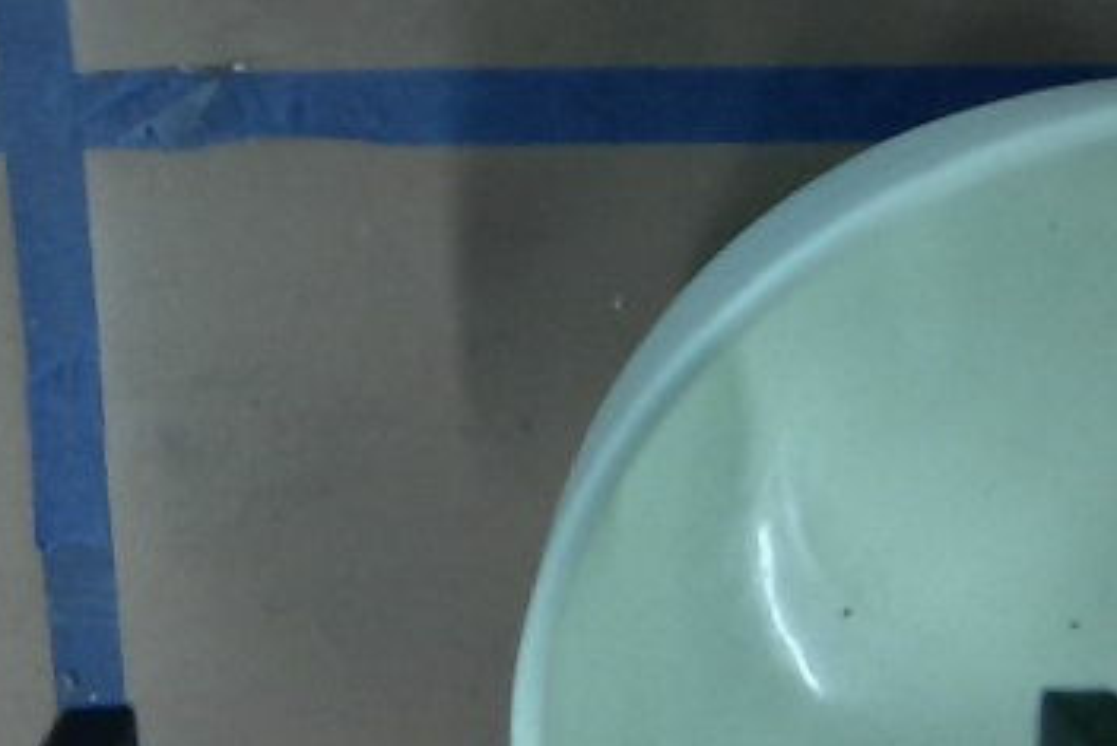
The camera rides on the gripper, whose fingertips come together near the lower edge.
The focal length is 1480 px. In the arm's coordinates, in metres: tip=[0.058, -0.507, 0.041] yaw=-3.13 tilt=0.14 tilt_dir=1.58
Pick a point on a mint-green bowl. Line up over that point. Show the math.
Mint-green bowl: at (1086, 388)
Going straight down, the gripper lands at: (578, 728)
Offset right in the picture ≈ 0.069 m
Offset up in the picture ≈ 0.022 m
Picture right, in the arm's axes = (cos(yaw), sin(yaw)) = (cos(-3.13), sin(-3.13)) = (-1.000, -0.012)
Picture up, in the arm's axes = (-sin(yaw), cos(yaw)) = (0.012, -1.000)
Move = offset right × picture right + offset up × picture up = 0.069 × (-1.000, -0.012) + 0.022 × (0.012, -1.000) = (-0.069, -0.023) m
Target = tip + move = (0.058, -0.507) + (-0.069, -0.023) = (-0.011, -0.530) m
Length of the move = √((-0.069)² + (-0.023)²) = 0.073 m
Already lined up (within 0.02 m)? 0.073 ≥ 0.02, so no
